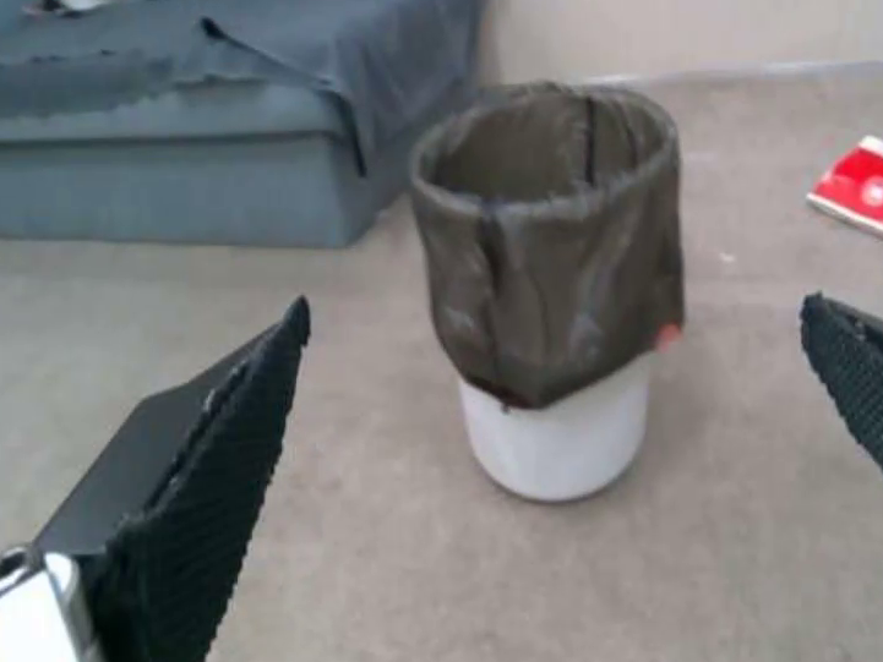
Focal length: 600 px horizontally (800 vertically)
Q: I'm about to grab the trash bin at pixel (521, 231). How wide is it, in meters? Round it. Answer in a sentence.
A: Edge to edge, the trash bin at pixel (521, 231) spans 0.23m.
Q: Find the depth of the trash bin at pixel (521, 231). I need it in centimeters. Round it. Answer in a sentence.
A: The distance from the camera to the trash bin at pixel (521, 231) is 43cm.
